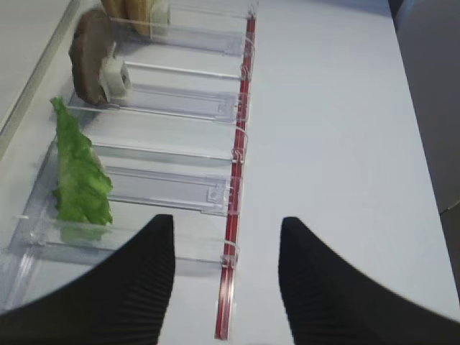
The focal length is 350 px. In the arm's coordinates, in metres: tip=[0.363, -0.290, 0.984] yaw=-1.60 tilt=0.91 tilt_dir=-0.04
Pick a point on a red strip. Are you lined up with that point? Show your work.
Red strip: pixel (226, 296)
Where the gripper would land if lowered straight down: (225, 311)
Offset right in the image ~ 0.000 m
Offset up in the image ~ 0.012 m
Image right, in the arm's axes = (cos(yaw), sin(yaw)) = (cos(-1.60), sin(-1.60)) = (-0.029, -1.000)
Image up, in the arm's axes = (-sin(yaw), cos(yaw)) = (1.000, -0.029)
Move = offset right * image right + offset up * image up = 0.000 * (-0.029, -1.000) + 0.012 * (1.000, -0.029) = (0.012, 0.000) m
Goal = tip + move = (0.363, -0.290) + (0.012, 0.000) = (0.375, -0.290) m
Length of the move = sqrt(0.012**2 + 0.000**2) = 0.012 m
Lined up (within 0.02 m)? 0.012 < 0.02, so yes
